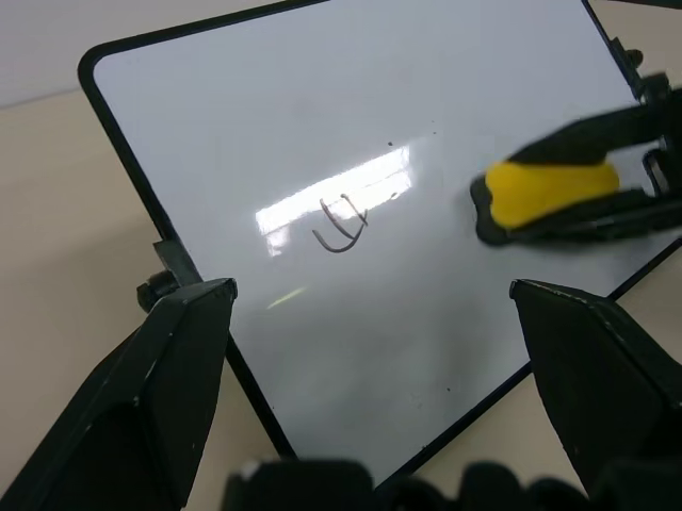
What is the distance between the camera and the spot at pixel (523, 153)? A rough figure will do.
Answer: The camera is 18cm from the spot at pixel (523, 153).
Report the depth value at the spot at pixel (214, 330). A rough figure will do.
Answer: Close to 9cm.
How far away from the viewer does the spot at pixel (368, 393) sit? A rough figure will do.
Answer: Roughly 16cm from the viewpoint.
What's the camera's distance to the spot at pixel (367, 152)? A rough figure will do.
Answer: It's roughly 18cm from the lens.
Looking at this photo, what's the depth of the spot at pixel (367, 70)? A rough figure will do.
Answer: The depth is 18cm.
Give me the depth of the spot at pixel (421, 161). A rough figure will do.
Answer: Looks like 18cm.
